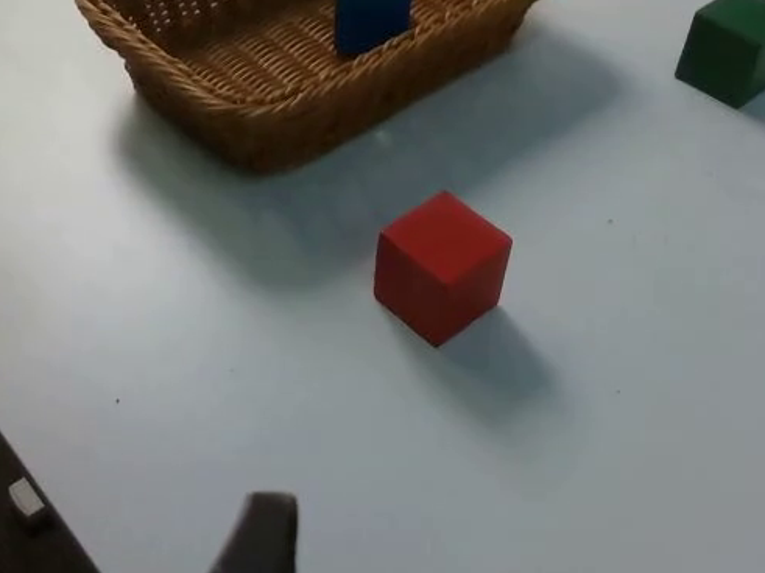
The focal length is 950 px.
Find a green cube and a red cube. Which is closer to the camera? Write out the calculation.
Green cube: pixel (740, 38), depth ≈ 60.0 cm
Red cube: pixel (443, 256), depth ≈ 46.4 cm
Comparison: 46.4 < 60.0
Closer: red cube
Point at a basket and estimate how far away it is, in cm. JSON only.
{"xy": [218, 16], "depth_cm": 67.7}
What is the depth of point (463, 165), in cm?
59.2
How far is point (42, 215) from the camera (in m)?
0.563
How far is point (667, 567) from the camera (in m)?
0.413
